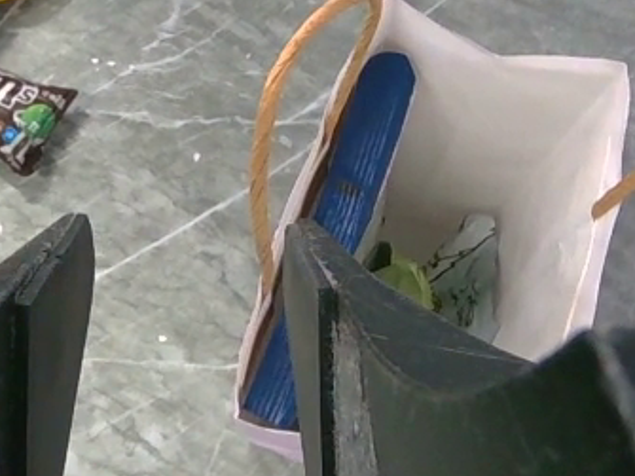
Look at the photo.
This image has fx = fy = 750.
The bag near (x=450, y=139), relative to the gripper: left side or right side? Answer in JSON.
=> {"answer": "right"}
The bag near (x=450, y=139) — how far ahead of the fingertips along the approach axis in inches? Answer in JSON.
=> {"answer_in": 4.5}
